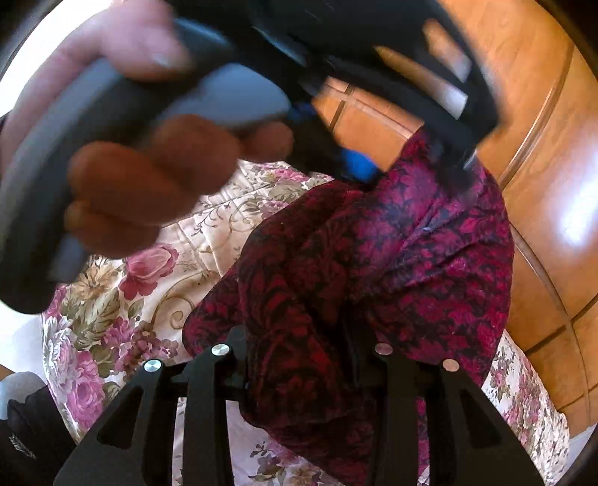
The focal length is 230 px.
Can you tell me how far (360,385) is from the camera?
69 millimetres

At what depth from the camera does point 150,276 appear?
172mm

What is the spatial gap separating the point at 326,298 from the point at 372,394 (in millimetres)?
47

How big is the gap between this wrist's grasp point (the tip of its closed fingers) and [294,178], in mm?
251

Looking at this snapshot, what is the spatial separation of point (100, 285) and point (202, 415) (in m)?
0.172

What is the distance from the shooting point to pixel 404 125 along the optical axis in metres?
0.414

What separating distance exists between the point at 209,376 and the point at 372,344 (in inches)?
2.50

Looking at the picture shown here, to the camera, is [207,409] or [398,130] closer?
[207,409]

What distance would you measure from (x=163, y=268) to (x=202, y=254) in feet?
0.132

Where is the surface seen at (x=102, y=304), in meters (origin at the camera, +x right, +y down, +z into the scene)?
(-0.161, 0.046, 0.136)

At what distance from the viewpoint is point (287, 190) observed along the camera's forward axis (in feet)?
1.022

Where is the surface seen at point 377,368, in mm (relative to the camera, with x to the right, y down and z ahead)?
(30, 45, 75)

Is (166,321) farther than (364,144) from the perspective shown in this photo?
No

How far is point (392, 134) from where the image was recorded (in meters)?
0.439

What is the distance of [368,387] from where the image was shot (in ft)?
0.224

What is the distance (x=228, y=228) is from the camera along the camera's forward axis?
0.236m

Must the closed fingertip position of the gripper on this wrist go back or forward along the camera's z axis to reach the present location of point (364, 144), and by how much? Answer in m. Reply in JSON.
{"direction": "forward", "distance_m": 0.364}

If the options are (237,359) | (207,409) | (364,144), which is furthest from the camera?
(364,144)

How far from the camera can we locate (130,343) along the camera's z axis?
0.131 meters

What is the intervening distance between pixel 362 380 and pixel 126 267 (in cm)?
20.3

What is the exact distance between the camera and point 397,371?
2.71 inches

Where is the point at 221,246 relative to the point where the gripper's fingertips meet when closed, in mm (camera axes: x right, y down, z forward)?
(-76, -39, 89)

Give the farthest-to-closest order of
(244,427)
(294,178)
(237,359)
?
(294,178)
(244,427)
(237,359)

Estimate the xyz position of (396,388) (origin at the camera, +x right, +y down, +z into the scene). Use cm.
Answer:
(3.3, 4.6, 6.1)

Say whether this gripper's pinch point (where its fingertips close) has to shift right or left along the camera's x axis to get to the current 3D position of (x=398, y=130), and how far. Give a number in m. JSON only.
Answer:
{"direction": "right", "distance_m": 0.221}

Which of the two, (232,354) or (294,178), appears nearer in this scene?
(232,354)

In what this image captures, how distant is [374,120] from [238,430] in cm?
58.0
